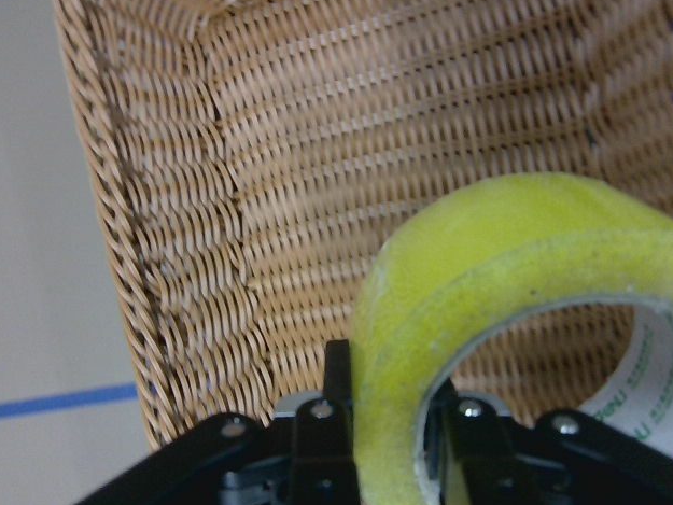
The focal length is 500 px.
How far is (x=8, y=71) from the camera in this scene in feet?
0.91

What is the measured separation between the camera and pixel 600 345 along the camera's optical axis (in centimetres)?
21.4

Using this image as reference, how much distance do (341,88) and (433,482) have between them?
17.4cm

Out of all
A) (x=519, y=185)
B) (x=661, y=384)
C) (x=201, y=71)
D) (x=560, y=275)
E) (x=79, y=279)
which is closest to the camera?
(x=560, y=275)

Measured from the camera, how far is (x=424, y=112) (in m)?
0.23

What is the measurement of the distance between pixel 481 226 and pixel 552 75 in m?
0.13

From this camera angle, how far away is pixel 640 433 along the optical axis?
0.16 m

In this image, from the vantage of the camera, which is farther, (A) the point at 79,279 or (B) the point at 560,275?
(A) the point at 79,279

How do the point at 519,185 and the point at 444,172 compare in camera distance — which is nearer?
the point at 519,185

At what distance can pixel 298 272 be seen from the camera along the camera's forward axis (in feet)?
0.79

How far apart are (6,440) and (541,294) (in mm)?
313

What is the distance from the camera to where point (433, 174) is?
22.7 cm

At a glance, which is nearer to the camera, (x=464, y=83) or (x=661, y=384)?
(x=661, y=384)

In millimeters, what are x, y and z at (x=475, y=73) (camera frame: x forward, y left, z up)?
(221, -62, 79)

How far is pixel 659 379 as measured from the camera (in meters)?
0.16

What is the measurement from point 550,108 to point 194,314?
18.0cm

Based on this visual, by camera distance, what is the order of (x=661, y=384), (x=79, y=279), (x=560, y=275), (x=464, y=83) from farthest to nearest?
(x=79, y=279)
(x=464, y=83)
(x=661, y=384)
(x=560, y=275)

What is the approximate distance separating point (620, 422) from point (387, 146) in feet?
0.47

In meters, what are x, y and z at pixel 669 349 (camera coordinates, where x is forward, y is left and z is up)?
(0.153, -0.103, -0.030)

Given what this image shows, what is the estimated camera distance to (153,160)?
218 mm

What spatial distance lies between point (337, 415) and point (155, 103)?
0.17 meters

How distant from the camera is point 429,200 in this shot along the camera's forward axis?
0.23 m

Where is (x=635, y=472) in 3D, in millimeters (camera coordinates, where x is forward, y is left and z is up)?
(93, -56, -41)
